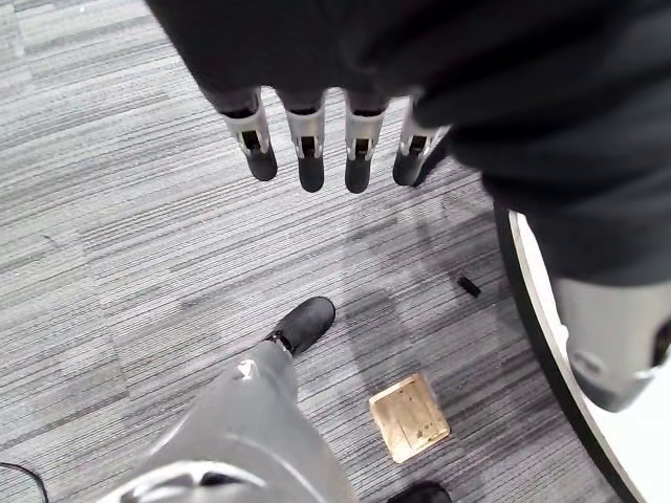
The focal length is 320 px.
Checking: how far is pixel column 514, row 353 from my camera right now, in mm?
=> roughly 568 millimeters
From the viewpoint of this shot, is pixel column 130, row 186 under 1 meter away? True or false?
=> true
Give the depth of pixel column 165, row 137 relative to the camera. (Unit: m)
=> roughly 0.59 meters
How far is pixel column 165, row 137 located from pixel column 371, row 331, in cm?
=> roughly 52 centimeters
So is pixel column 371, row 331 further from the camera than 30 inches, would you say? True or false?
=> false
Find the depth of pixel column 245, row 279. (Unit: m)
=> roughly 0.55 meters
